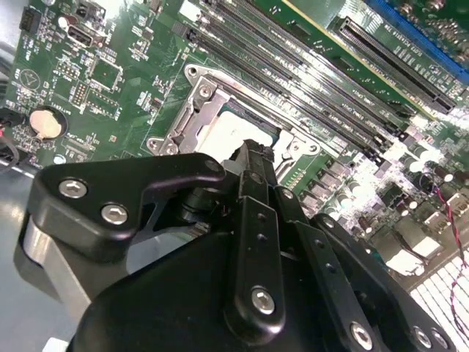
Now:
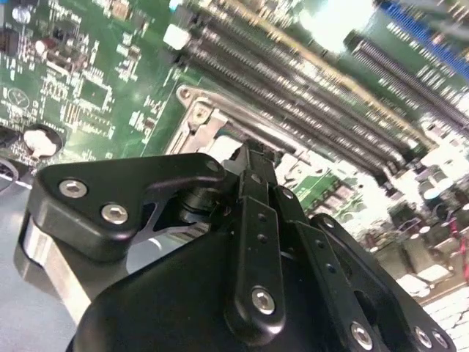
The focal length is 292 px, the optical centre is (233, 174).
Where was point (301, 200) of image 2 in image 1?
[298, 182]
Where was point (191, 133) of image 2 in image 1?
[195, 111]
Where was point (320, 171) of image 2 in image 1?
[314, 148]
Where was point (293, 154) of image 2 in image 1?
[290, 131]
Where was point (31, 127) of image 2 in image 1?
[38, 108]
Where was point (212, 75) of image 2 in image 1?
[218, 53]
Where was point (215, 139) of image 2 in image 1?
[217, 117]
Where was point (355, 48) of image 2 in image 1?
[341, 25]
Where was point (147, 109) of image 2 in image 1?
[155, 89]
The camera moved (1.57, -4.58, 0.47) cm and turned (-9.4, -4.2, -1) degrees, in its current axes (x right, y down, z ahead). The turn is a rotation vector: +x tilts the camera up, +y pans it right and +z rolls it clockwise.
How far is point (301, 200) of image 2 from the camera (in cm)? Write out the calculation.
Match in image 1: (298, 182)
Lens distortion: small
Corrected for the turn = (298, 182) rotated by (9.4, 4.2, 1) degrees = (322, 135)
Parallax in y = 135 - 200 = -65 px
Pixels from centre = 135 - 174 = -39 px
Depth = (focal length * move down - pixels from centre * move ahead) / parallax = (292 * (-4.58) - (-39) * 0.47) / (-65) = (-1337.36 - (-18.33)) / (-65) = -1319.03 / (-65) = 20.3 cm
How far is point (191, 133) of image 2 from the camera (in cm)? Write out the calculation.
Match in image 1: (195, 111)
Lens distortion: small
Corrected for the turn = (195, 111) rotated by (9.4, 4.2, 1) degrees = (217, 59)
Parallax in y = 59 - 133 = -74 px
Pixels from centre = 59 - 174 = -115 px
Depth = (focal length * move down - pixels from centre * move ahead) / parallax = (292 * (-4.58) - (-115) * 0.47) / (-74) = (-1337.36 - (-54.05)) / (-74) = -1283.31 / (-74) = 17.3 cm
